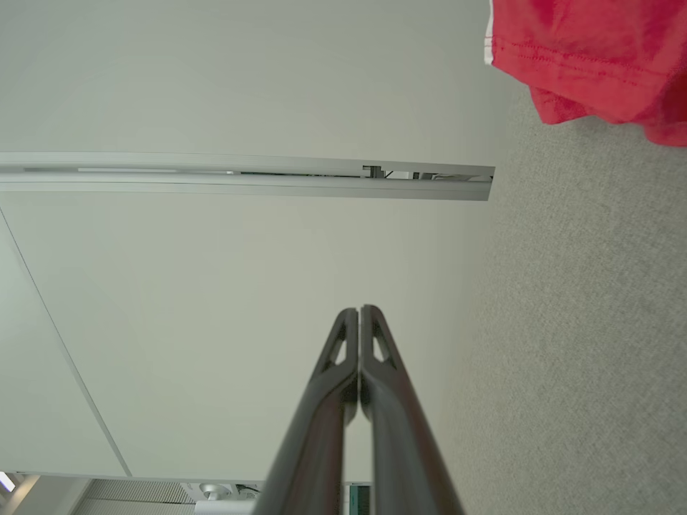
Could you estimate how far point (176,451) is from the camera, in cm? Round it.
98
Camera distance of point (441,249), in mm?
754
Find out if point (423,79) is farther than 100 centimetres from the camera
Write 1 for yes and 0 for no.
0
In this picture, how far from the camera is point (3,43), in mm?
649
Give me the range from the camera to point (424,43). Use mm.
621
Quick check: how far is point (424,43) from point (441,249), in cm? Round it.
38
